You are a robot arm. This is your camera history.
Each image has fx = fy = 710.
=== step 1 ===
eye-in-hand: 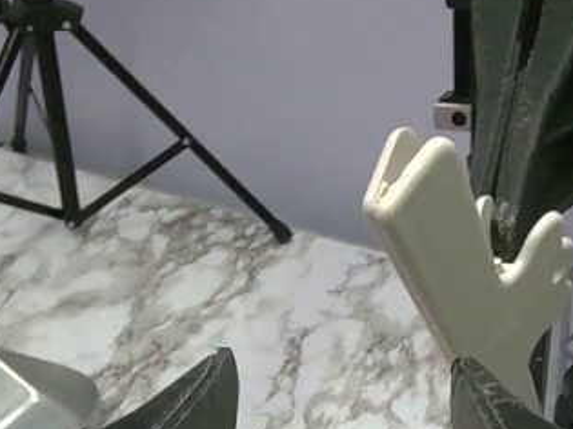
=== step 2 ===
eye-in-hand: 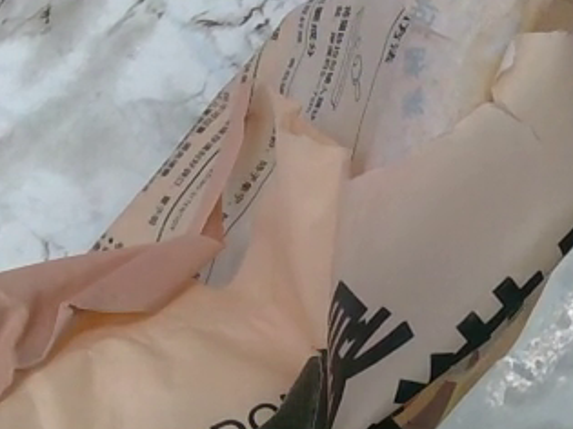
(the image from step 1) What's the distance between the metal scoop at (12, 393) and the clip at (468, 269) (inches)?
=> 20.5
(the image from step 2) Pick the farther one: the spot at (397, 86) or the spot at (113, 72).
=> spot at (113, 72)
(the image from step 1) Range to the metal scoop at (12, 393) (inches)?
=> 22.8
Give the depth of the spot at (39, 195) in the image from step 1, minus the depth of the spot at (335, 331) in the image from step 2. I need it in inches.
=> 29.5
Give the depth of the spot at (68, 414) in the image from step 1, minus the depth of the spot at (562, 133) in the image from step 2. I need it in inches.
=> 17.9
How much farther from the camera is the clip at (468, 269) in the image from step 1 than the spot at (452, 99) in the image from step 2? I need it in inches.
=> 1.2
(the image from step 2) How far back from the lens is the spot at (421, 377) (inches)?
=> 3.7
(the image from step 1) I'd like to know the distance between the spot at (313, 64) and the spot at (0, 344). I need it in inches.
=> 16.2
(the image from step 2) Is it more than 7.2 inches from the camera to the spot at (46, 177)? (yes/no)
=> Yes.
